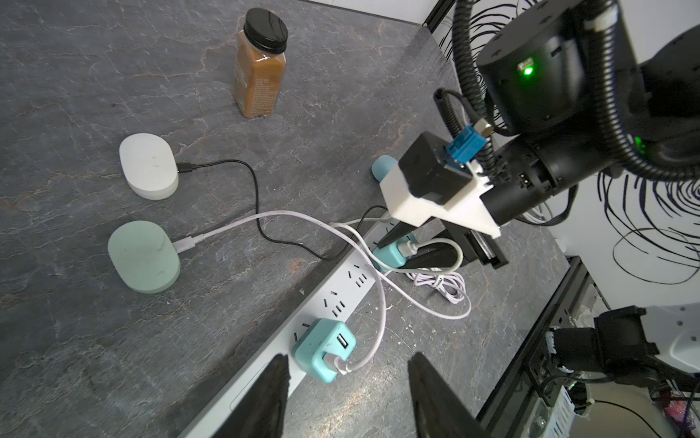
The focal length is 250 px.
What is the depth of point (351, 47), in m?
0.489
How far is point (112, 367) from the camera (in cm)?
19.0
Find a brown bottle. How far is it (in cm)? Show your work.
Pixel: (261, 61)
Opposite edges: (236, 61), (285, 65)
Apparent size = √((285 - 236)² + (65 - 61)²) = 49 px
Actual size ≈ 5.4 cm
Distance = focal length · actual size / apparent size = 250 · 5.4 / 49 = 27.6 cm
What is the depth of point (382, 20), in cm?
58.9
